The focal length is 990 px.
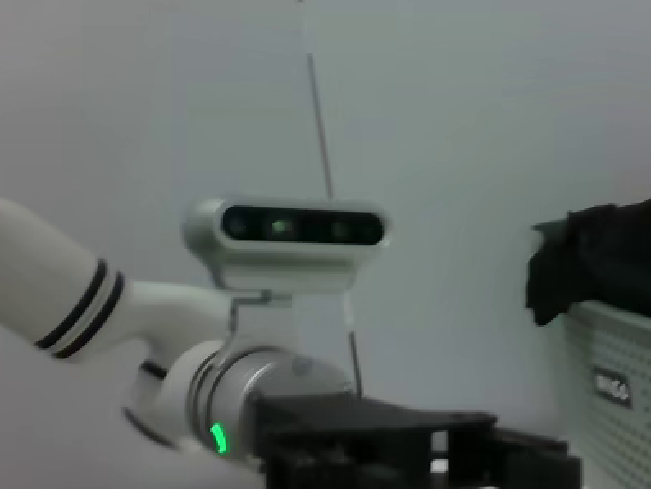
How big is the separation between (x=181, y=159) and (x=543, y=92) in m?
0.320

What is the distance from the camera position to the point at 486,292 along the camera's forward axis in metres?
0.887

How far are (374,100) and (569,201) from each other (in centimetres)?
19.9

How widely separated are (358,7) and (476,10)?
0.339 ft

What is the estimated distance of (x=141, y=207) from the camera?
33.27 inches

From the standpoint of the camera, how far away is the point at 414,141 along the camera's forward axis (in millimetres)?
861

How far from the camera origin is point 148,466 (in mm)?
872

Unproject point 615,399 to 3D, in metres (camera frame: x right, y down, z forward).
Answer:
(0.188, 0.101, 0.639)

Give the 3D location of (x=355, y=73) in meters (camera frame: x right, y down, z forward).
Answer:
(0.025, -0.147, 0.847)

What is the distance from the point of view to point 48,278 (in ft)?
1.779

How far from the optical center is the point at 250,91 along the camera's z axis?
840 millimetres

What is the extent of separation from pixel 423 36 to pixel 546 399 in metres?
0.348

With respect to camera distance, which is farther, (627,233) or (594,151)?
(594,151)

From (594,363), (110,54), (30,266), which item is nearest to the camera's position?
(30,266)

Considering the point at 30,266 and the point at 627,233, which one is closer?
the point at 30,266

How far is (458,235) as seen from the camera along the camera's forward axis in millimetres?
877

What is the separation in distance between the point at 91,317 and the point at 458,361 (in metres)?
0.424

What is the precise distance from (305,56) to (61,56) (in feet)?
0.644

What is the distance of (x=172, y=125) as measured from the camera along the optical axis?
0.838m

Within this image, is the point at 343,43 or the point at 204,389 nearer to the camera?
the point at 204,389

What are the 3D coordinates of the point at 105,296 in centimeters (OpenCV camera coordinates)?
(-12.0, 2.8, 56.0)

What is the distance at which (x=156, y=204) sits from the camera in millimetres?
846

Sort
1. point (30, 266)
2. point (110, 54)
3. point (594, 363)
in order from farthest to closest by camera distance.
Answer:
point (110, 54) → point (594, 363) → point (30, 266)
